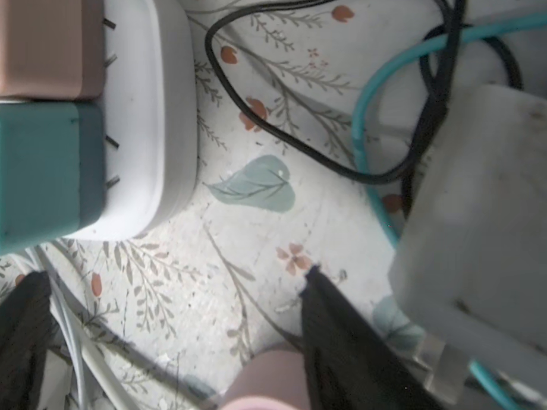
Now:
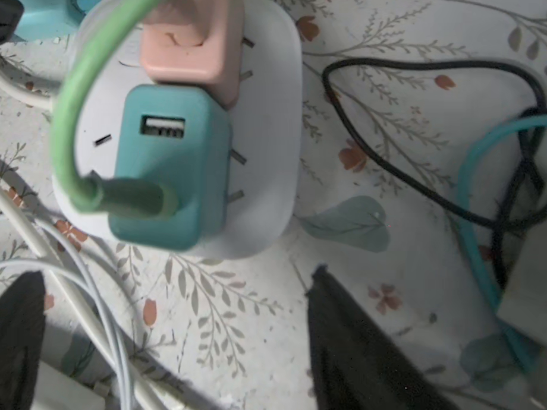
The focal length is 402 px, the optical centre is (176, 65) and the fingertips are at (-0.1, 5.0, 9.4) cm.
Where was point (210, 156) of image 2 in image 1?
[22, 162]
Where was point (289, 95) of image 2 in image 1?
[147, 73]
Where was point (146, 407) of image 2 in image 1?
[90, 366]
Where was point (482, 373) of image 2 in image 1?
[397, 330]
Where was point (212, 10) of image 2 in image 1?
out of view
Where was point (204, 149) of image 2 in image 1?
out of view
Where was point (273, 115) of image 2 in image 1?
[136, 96]
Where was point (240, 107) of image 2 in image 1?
[109, 93]
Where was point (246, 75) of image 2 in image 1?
[111, 59]
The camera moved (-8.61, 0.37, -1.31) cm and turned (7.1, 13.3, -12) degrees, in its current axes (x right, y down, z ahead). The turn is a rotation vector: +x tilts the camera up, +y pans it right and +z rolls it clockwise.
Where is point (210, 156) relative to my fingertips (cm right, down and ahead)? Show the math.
In image 1: (22, 162)
Lens distortion: small
Without the rotation = (22, 162) rotated by (-7.1, -13.3, 12) degrees = (-133, 182)
Shift in x = -133 − 210 = -343 px
Pixels from centre = -133 − 176 = -309 px
Depth = (focal length × move right − pixels from centre × move ahead) ÷ shift = (402 × (-8.61) − (-309) × (-1.31)) ÷ (-343) = (-3461.22 − 404.79) ÷ (-343) = -3866.01 ÷ (-343) = 11.3 cm
Right of the camera ≈ 1.0 cm
Down from the camera ≈ 2.4 cm
Offset = (right, down, depth) − fingertips = (1.0, 2.4, 11.3) − (-0.1, 5.0, 9.4) = (1.1, -2.6, 1.9) cm
Would the fingertips close on that exact spot? no
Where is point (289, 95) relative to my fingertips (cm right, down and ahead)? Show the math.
In image 1: (147, 73)
Lens distortion: small
Without the rotation = (147, 73) rotated by (-7.1, -13.3, 12) degrees = (43, 108)
Shift in x = 43 − 289 = -246 px
Pixels from centre = 43 − 176 = -133 px
Depth = (focal length × move right − pixels from centre × move ahead) ÷ shift = (402 × (-8.61) − (-133) × (-1.31)) ÷ (-246) = (-3461.22 − 174.23) ÷ (-246) = -3635.45 ÷ (-246) = 14.8 cm
Right of the camera = (x − centre x) × depth ÷ focal length = (289 − 176) × 14.8 ÷ 402 = 4.2 cm
Down from the camera = (y − centre y) × depth ÷ focal length = (95 − 65) × 14.8 ÷ 402 = 1.1 cm
Offset = (right, down, depth) − fingertips = (4.2, 1.1, 14.8) − (-0.1, 5.0, 9.4) = (4.3, -3.9, 5.4) cm
Would the fingertips close on that exact spot? no
